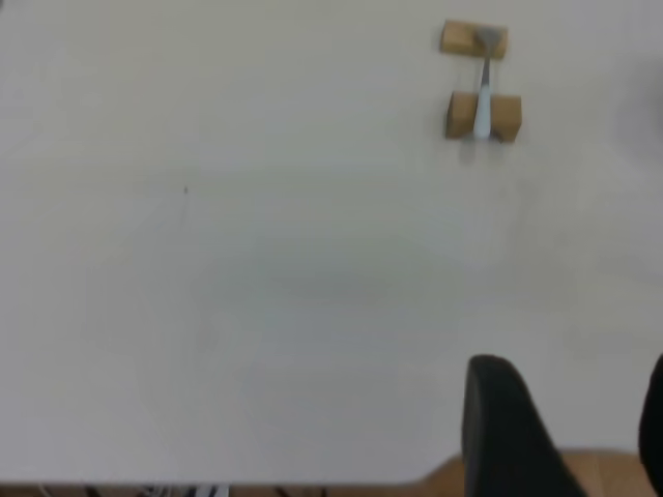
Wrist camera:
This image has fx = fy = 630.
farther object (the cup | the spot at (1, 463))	no cup in this image
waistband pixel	not visible
